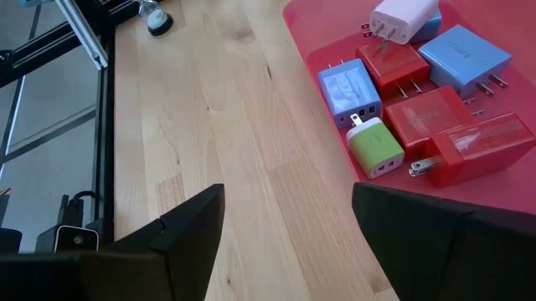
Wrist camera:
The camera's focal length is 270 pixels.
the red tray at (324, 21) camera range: 30.4cm
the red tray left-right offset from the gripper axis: 5.3cm to the right
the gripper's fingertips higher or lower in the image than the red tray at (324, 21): lower
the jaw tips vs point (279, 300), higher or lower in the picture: higher
